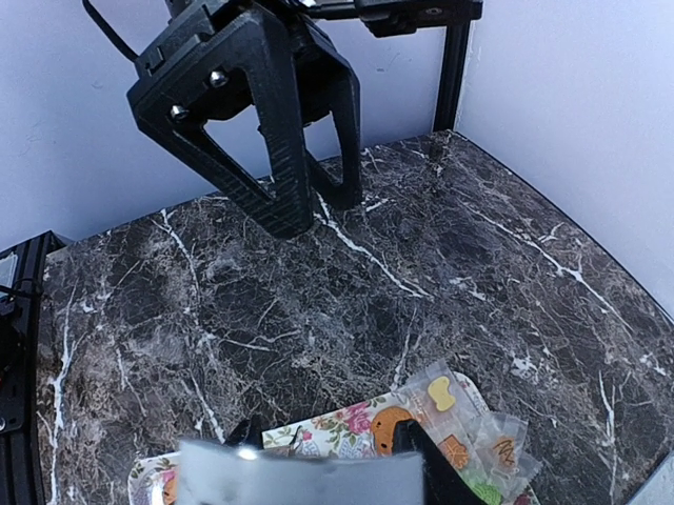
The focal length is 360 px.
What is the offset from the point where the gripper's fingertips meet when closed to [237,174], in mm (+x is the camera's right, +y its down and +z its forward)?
(-34, -82, 37)

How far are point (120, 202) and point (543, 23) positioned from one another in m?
0.68

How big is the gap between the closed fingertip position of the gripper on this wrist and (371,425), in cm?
19.0

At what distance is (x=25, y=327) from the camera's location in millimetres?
313

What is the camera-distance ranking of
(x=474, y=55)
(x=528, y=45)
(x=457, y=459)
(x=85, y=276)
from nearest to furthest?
(x=457, y=459) → (x=85, y=276) → (x=528, y=45) → (x=474, y=55)

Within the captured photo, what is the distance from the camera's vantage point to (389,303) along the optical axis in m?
0.35

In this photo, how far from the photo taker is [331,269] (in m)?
0.39

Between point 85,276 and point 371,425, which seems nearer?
point 371,425

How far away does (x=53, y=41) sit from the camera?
0.29 meters

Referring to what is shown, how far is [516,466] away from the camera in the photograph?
213 mm

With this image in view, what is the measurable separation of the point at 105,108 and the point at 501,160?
2.047 ft

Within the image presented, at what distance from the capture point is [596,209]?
1.381 feet

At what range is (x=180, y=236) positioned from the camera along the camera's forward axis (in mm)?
426

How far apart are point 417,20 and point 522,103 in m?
0.46

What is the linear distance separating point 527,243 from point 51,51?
0.64 meters

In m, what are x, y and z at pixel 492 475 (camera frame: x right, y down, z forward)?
(0.124, 0.166, 0.216)

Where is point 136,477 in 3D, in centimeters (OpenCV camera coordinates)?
(-15.0, 17.6, 21.9)

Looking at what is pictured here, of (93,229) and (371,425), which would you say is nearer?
(371,425)

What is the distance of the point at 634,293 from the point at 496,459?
0.32m

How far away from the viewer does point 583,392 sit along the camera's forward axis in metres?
0.27

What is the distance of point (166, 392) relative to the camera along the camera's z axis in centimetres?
28.7

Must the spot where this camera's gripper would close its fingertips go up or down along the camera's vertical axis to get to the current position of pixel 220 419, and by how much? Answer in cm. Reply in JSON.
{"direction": "down", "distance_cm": 8.7}

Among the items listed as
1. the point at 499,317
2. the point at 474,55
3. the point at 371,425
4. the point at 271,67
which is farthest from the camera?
the point at 474,55

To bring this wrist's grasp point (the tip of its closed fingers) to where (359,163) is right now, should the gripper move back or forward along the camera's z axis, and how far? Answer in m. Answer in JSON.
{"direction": "forward", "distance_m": 0.100}

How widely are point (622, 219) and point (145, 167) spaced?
677 mm

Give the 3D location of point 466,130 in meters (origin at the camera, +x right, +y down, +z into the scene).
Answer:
(0.264, -0.232, 0.624)

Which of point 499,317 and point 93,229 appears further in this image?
point 93,229
